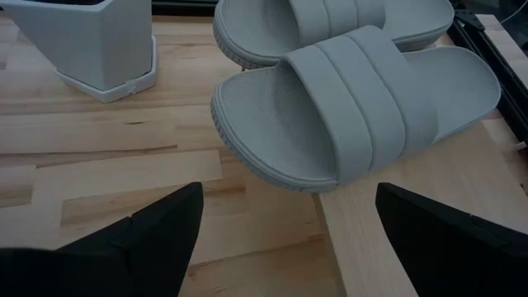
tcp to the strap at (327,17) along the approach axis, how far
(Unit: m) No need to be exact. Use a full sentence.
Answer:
Moving straight along its axis, the tool tip reaches the level of the strap at (327,17) after 0.13 m.
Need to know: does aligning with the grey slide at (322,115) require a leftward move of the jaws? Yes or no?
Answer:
no
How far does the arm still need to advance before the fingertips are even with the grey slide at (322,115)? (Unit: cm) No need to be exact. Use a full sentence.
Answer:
To be level with the grey slide at (322,115), the gripper must still advance 7 cm.
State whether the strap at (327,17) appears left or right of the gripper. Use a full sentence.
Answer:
Relative to the end effector, the strap at (327,17) falls on the right.
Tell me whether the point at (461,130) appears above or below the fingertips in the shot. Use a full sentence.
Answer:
In the shot, the point at (461,130) is above the fingertips.
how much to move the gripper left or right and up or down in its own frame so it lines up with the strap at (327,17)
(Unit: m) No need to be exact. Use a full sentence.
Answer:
Aligning the claw with the strap at (327,17) in the gripper's frame takes 0.04 m to the right and 0.08 m up.
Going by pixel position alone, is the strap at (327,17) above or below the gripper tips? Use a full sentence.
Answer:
The strap at (327,17) appears above the gripper tips in the image.
